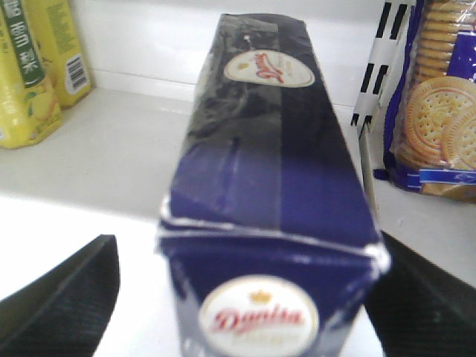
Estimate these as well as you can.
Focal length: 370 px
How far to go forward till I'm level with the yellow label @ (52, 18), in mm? 224
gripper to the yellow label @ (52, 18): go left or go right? left
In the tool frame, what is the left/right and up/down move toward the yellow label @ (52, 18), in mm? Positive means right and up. -148, 74
